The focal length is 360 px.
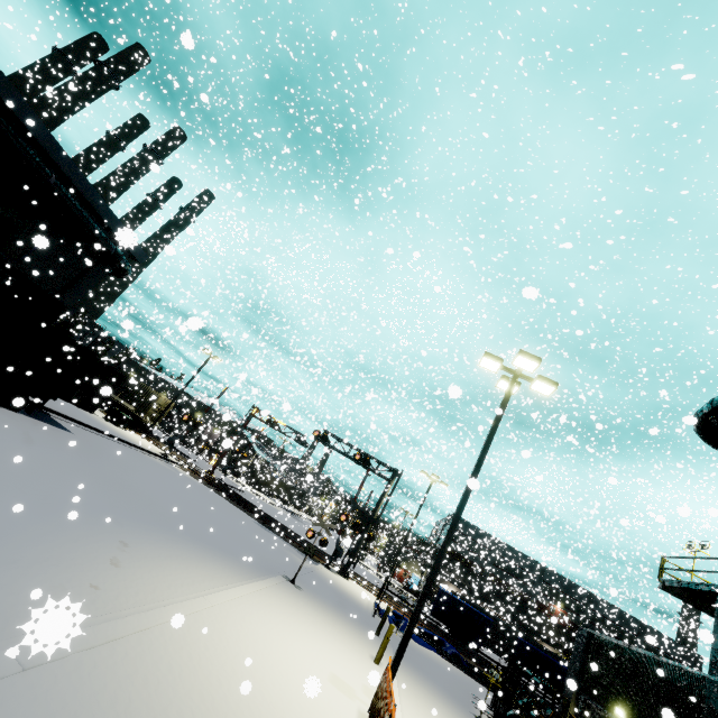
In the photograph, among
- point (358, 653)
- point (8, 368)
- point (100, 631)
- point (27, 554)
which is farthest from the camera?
point (8, 368)

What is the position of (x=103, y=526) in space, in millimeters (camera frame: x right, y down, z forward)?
(-6837, 4493, 9617)

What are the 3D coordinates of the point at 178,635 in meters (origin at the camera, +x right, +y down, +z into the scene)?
(-3.18, 4.88, 6.33)

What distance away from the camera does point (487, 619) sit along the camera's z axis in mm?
24844

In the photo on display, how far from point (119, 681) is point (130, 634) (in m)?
1.14

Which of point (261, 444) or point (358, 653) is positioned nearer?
point (358, 653)

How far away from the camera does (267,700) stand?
610cm

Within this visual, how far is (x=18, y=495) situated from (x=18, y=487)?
0.53 meters

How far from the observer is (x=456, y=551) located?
63.6 m

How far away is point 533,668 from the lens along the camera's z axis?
2355 cm

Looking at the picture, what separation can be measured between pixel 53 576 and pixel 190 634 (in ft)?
8.50

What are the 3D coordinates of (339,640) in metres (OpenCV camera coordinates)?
(-0.64, 9.16, 11.70)

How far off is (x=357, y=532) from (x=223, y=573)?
17329mm

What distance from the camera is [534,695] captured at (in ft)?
90.7

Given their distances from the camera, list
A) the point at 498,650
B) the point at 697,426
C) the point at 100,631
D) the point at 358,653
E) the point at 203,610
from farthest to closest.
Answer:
the point at 498,650 > the point at 697,426 > the point at 358,653 > the point at 203,610 > the point at 100,631

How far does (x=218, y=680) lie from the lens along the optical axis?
19.0ft

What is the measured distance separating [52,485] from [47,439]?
5.73 m

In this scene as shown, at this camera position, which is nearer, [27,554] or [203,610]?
[27,554]

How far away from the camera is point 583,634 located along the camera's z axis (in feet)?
57.1

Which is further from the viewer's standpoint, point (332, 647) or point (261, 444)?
point (261, 444)

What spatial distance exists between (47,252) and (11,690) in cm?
2380

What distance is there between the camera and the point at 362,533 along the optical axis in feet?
91.5

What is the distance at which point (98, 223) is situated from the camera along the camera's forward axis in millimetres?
22000
